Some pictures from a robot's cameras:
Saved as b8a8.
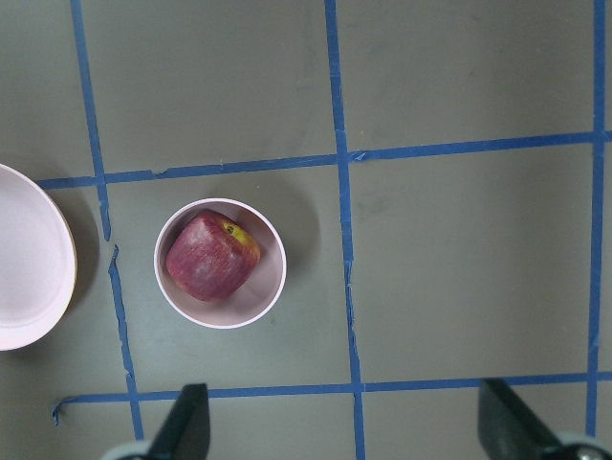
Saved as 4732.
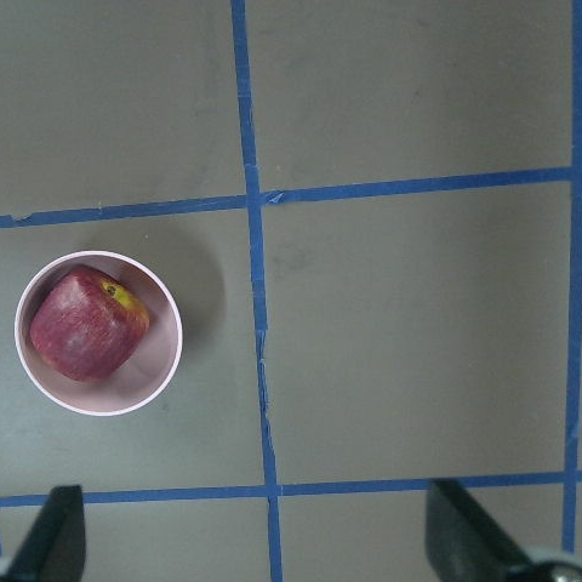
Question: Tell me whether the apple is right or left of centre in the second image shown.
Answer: Left

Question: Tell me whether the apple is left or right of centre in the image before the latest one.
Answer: Left

